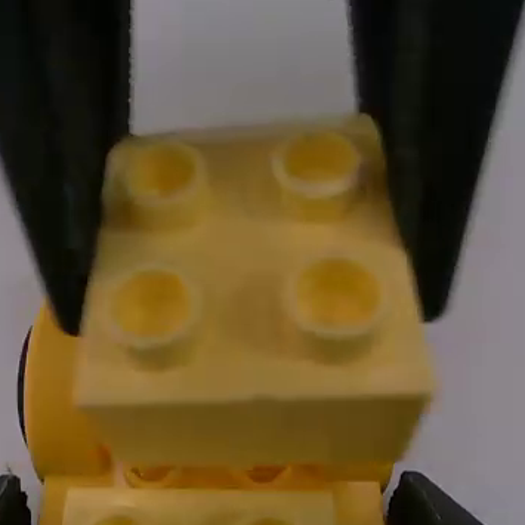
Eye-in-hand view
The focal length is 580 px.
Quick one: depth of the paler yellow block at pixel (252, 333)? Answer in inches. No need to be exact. about 2 inches
